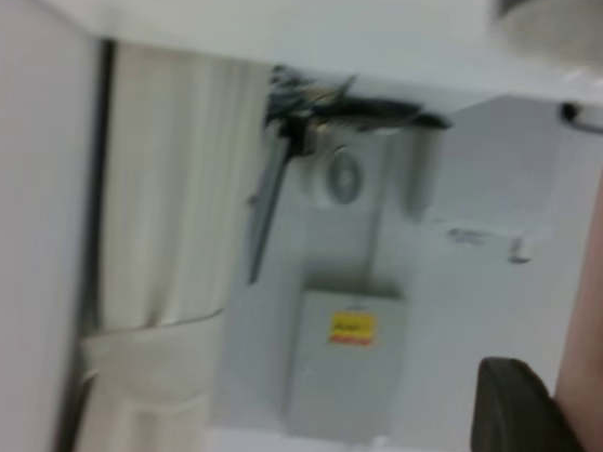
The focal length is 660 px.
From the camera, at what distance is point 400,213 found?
2.333 m

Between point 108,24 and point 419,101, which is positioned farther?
point 419,101

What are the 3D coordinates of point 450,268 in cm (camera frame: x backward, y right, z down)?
(-233.5, 52.7, 15.1)

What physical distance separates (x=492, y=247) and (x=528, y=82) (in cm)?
179.8

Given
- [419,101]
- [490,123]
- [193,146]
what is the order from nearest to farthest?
[193,146] < [419,101] < [490,123]

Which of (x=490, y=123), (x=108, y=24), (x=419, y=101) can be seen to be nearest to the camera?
(x=108, y=24)

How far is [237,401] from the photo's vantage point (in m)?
2.309

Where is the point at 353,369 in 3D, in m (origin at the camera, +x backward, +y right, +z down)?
(-2.248, 0.177, 0.490)

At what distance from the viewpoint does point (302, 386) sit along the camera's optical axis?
7.349 ft

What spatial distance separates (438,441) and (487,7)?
7.090 feet

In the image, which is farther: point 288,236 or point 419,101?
point 288,236

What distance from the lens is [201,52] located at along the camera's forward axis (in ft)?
2.274

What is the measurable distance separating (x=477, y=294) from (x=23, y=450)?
191.0 centimetres

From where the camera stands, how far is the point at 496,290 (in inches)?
92.05

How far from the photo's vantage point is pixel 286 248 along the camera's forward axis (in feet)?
7.597

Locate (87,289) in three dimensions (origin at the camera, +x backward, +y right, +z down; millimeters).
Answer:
(-762, -248, 73)

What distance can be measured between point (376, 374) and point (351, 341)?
0.143 metres

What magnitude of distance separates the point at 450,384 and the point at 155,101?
1.892 metres

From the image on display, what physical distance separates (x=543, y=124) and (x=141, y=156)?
5.922 feet

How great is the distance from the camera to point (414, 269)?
233.1cm

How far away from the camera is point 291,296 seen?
2314 millimetres

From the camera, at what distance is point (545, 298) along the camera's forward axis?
7.679 feet
